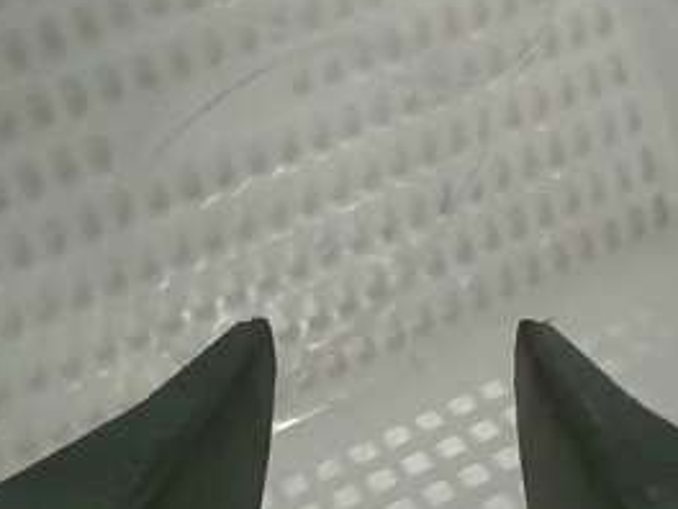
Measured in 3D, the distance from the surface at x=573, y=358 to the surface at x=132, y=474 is 59 mm.
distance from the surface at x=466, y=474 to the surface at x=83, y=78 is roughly 146 mm
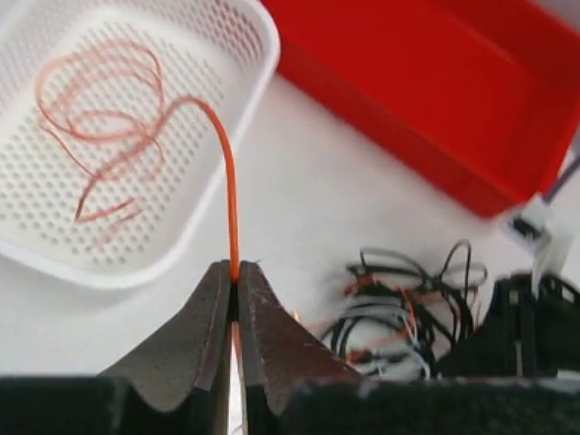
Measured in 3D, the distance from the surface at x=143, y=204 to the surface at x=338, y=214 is 209 mm.
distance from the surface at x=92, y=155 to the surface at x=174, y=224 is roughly 115 mm
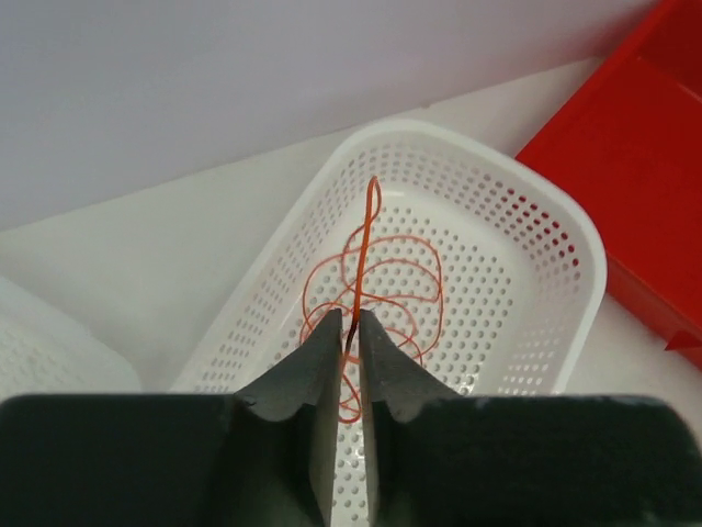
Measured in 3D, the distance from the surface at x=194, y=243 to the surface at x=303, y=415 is 390 mm.
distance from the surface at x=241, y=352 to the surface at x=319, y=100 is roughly 241 mm
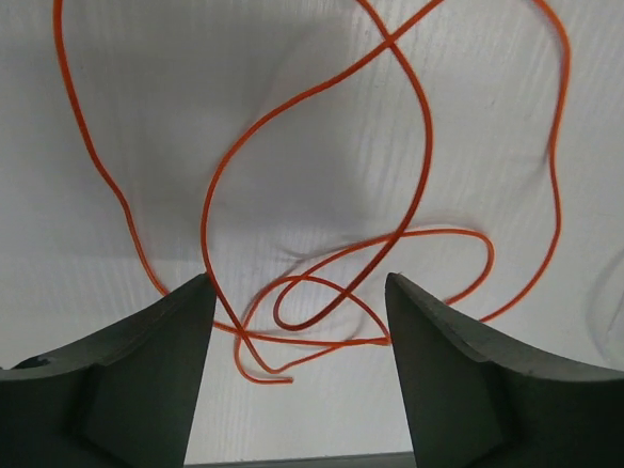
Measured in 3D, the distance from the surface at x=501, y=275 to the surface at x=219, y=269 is 122 mm.
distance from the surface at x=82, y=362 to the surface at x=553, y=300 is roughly 200 mm
